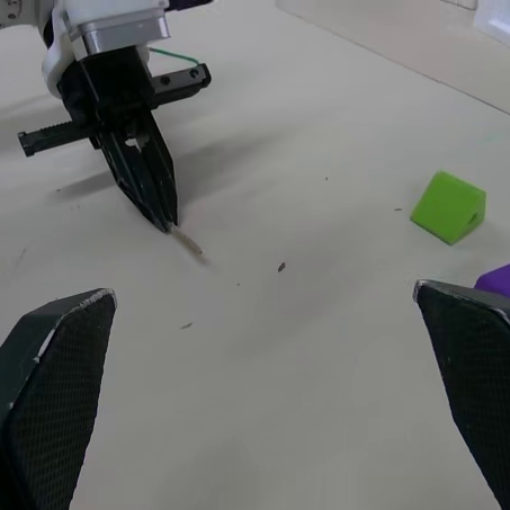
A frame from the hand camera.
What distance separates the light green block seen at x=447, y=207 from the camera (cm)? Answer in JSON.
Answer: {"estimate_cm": 24.4}
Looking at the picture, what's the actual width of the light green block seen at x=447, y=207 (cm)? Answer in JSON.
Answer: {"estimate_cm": 3.7}
